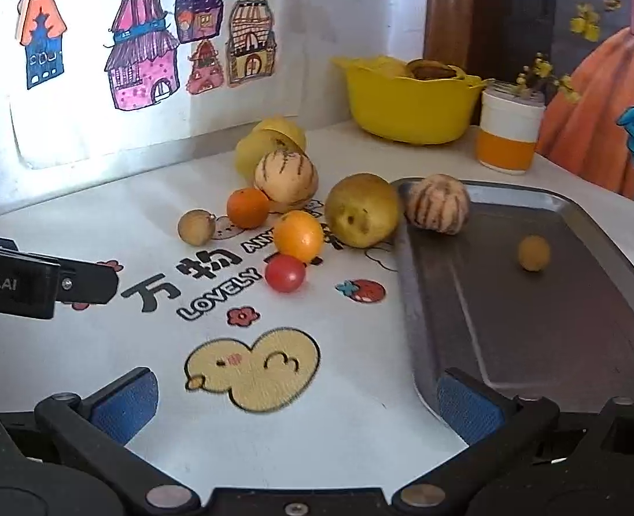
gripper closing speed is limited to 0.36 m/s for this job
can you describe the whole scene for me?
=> a black gripper with blue pads is reaching over a white table printed with cartoons and lettering. a bunch of round fruits sits in the middle, next to a dark metal tray holding a striped one and a small brownish one. behind them are a yellow basket, a white and orange cup with yellow flowers, and colourful drawings of houses.
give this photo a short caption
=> fruit beside a metal tray
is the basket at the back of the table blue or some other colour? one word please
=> yellow
Is the white printed tabletop @ (181,439) at less than 23 centimeters from the camera? Return a boolean.
=> True
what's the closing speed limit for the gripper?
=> the gripper's closing speed is limited to 0.36 m/s.
